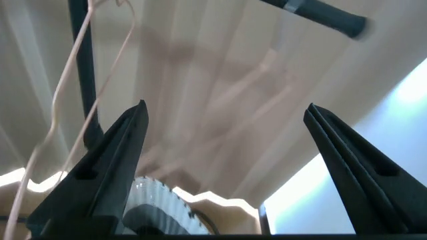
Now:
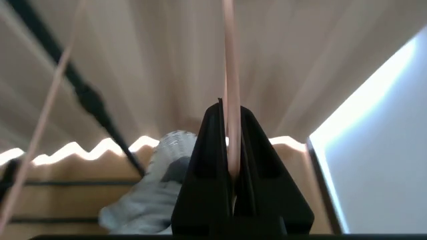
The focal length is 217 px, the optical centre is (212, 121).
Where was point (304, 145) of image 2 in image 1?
[257, 211]
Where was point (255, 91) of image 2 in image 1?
[223, 152]
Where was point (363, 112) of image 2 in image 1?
[309, 187]
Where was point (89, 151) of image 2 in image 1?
[39, 182]
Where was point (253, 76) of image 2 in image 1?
[223, 139]
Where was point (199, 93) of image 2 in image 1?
[173, 144]
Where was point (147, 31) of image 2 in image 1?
[144, 85]
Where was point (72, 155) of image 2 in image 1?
[15, 184]
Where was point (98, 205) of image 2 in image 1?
out of view
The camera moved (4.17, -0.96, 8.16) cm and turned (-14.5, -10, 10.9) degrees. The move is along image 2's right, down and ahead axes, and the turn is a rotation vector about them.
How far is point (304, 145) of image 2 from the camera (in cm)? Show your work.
In image 1: (257, 211)
Lens distortion: small
With the camera's turn undone = (257, 211) rotated by (14.5, 10, -10.9) degrees = (305, 142)
Disparity in y = 142 − 145 = -3 px, too small to triangulate
Depth by eye ≈ 114.0 cm
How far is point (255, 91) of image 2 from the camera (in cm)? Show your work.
In image 1: (223, 152)
Lens distortion: small
With the camera's turn undone = (223, 152) rotated by (14.5, 10, -10.9) degrees = (262, 91)
Disparity in x = 262 − 255 = 7 px, too small to triangulate
Depth by eye ≈ 80.6 cm
